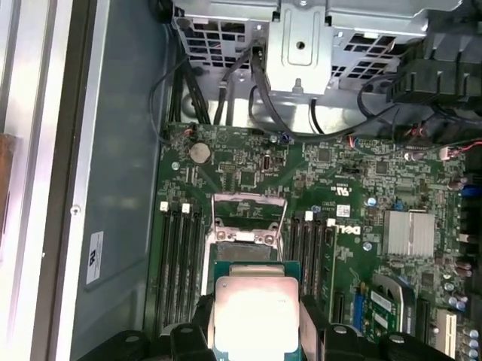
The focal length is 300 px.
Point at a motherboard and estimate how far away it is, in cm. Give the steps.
Pixel: (367, 221)
Edges: (153, 227), (459, 252)
Size in the image = sqrt((459 - 153)^2 + (252 - 227)^2) = 307 px
True size ≈ 30.0 cm
Depth = focal length * true size / size in the image = 300 * 30.0 / 307 = 29.3 cm
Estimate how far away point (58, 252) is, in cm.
14.2
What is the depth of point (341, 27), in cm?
22.3
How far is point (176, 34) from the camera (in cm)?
29.6
